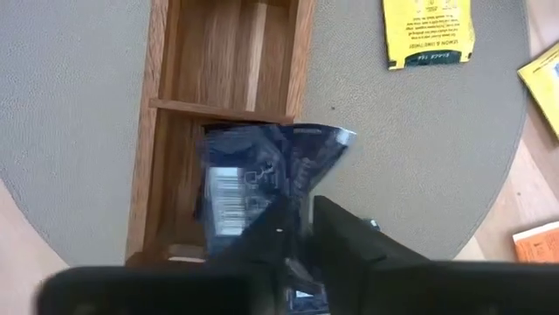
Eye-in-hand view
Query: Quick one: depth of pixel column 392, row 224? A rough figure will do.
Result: 206 mm
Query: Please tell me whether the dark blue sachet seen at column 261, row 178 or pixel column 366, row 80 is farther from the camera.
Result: pixel column 366, row 80
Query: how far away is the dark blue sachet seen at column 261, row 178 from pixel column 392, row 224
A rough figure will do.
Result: 132 mm
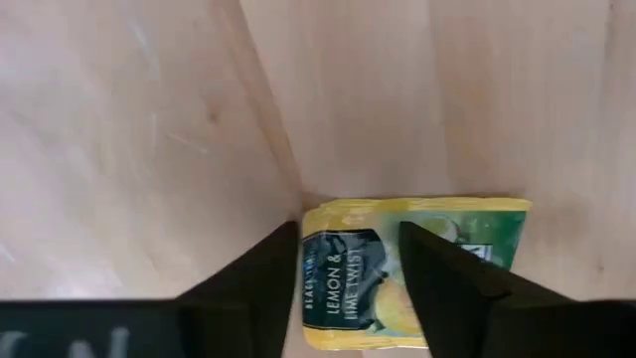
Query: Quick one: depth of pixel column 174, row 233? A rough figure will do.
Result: 100 mm
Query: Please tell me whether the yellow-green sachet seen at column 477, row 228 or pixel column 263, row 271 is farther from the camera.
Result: the yellow-green sachet seen at column 477, row 228
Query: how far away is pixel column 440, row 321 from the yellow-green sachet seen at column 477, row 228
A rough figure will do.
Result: 37 mm
